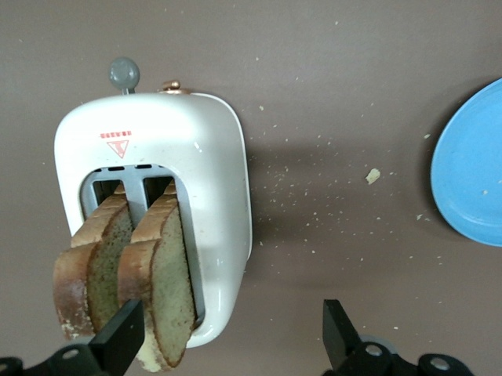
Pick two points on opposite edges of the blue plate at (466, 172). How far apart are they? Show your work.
True size ≈ 15.7 cm
Edges: (466, 103), (466, 236)
Apparent size = 236 − 103 = 133 px
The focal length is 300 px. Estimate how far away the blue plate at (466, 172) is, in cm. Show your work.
Distance = focal length × true size ÷ apparent size = 300 × 15.7 ÷ 133 = 35.4 cm
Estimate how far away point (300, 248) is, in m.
0.409
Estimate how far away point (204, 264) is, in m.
0.242
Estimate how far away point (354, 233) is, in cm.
39.5
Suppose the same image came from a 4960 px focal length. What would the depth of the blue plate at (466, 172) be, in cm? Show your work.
Distance = focal length × true size ÷ apparent size = 4960 × 15.7 ÷ 133 = 585.5 cm
